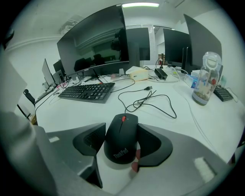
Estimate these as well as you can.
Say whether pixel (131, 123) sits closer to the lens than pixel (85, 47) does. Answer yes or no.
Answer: Yes.
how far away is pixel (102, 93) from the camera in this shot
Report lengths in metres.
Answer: About 0.220 meters.
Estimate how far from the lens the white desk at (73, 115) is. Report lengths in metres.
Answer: About 0.166 meters.
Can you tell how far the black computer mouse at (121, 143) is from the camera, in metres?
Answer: About 0.078 meters.
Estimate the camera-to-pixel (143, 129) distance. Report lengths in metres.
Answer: About 0.084 meters.
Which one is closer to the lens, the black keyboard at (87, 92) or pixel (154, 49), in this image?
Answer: The black keyboard at (87, 92).
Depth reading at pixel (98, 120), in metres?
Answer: About 0.147 meters.
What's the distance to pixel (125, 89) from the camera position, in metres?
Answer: About 0.263 meters.
